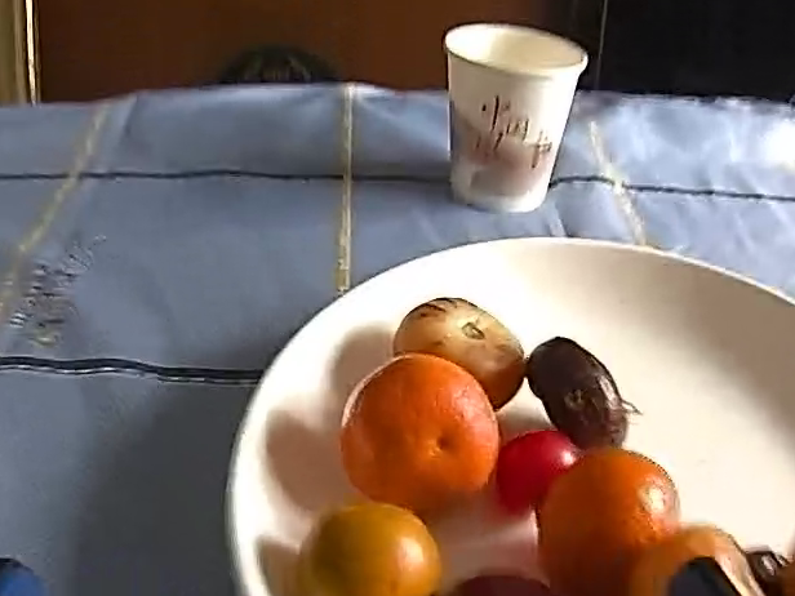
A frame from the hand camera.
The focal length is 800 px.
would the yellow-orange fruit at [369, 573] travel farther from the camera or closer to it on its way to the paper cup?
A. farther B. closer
A
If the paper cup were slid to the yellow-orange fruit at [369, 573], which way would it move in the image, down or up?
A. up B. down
B
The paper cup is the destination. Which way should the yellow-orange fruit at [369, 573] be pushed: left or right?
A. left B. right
B
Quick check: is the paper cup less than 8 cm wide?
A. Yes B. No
A
